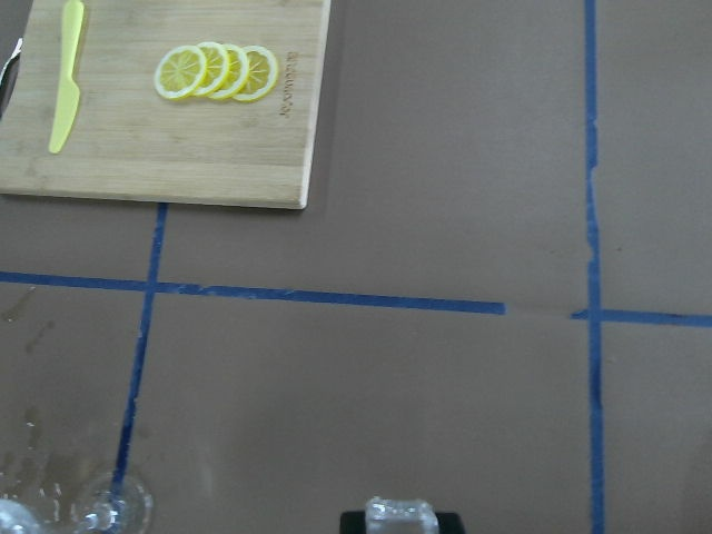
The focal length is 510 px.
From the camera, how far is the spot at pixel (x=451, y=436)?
The spot at pixel (x=451, y=436) has a depth from the camera of 0.420 m.
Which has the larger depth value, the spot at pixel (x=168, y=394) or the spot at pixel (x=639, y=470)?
Comparing the spot at pixel (x=639, y=470) and the spot at pixel (x=168, y=394), the more distant object is the spot at pixel (x=168, y=394).
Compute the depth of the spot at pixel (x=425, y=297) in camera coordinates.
The depth of the spot at pixel (x=425, y=297) is 0.448 m.
